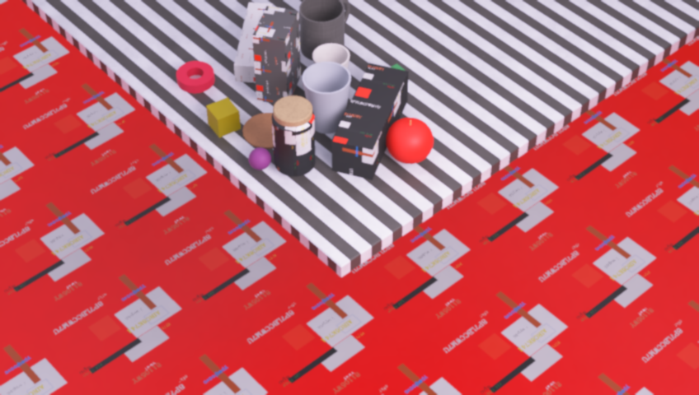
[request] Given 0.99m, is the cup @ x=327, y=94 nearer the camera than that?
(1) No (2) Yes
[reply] (1)
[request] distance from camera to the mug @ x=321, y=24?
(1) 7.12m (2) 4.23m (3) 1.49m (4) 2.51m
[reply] (4)
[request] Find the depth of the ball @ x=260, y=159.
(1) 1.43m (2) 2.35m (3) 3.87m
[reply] (2)
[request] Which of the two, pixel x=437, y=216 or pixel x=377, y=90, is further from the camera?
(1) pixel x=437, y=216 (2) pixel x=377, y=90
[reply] (1)
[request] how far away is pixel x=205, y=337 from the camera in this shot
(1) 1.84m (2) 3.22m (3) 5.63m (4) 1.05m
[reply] (2)
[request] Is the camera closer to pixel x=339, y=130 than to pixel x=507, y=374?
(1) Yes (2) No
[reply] (1)
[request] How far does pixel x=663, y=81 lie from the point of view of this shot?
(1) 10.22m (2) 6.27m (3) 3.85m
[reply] (3)
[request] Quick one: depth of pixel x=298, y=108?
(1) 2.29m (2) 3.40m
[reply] (1)
